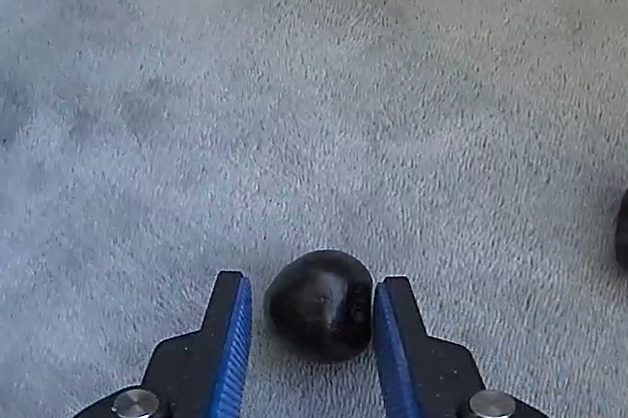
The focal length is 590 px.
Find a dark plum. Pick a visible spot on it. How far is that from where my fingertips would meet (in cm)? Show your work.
Where the fingertips would meet: at (311, 305), depth ≈ 12.9 cm
Dark plum: at (320, 297), depth ≈ 12.0 cm
Forward = object depth - fingertip depth = 12.0 - 12.9 = -0.9 cm
Right of the fingertips ≈ 0.2 cm
Down from the fingertips ≈ -0.4 cm
Total distance = √(forward² + right² + down²) = √((-0.9)² + 0.2² + (-0.4)²) = 1.0 cm
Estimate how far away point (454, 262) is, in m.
0.13
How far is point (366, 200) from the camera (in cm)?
14.1
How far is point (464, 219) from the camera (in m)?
0.14
